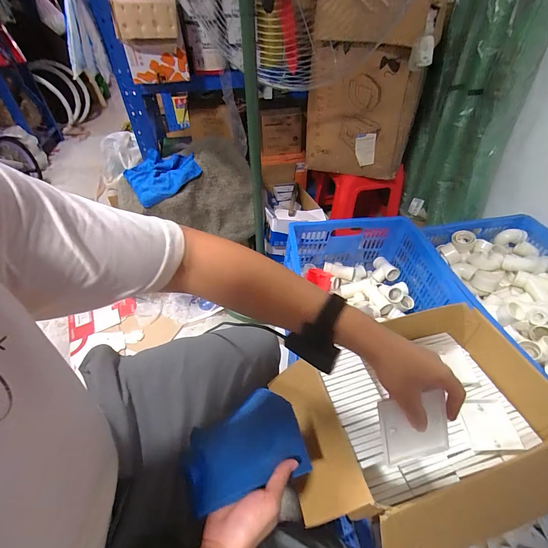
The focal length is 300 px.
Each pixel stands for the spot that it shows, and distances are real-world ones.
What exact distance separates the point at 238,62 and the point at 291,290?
3.324ft

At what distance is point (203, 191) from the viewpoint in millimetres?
1168

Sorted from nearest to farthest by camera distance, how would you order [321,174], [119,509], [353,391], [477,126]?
[119,509] < [353,391] < [477,126] < [321,174]

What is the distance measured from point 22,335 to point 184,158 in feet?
3.575

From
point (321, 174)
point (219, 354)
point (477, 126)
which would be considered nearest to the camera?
point (219, 354)

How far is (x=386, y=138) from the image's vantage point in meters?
1.070

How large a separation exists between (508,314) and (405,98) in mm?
725

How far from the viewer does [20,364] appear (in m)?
0.242

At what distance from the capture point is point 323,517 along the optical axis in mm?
411

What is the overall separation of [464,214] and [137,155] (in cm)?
144.0

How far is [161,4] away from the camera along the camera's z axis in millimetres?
802

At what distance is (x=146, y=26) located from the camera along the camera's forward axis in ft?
2.802

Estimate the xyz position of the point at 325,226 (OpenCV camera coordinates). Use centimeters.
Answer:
(18.0, -16.8, 105.2)

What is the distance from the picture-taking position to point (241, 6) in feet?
2.329

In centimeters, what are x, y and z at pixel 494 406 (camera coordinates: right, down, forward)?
(39.7, 23.9, 54.0)

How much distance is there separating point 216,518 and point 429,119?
1491 millimetres

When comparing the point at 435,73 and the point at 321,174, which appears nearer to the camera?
the point at 435,73

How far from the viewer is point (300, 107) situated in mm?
1375

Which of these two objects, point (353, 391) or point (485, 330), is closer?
point (353, 391)

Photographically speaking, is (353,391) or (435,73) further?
(435,73)

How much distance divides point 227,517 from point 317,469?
6.41 inches

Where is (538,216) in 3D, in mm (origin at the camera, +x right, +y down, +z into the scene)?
(971, -212, 1102)

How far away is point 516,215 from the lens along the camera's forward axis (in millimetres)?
1093
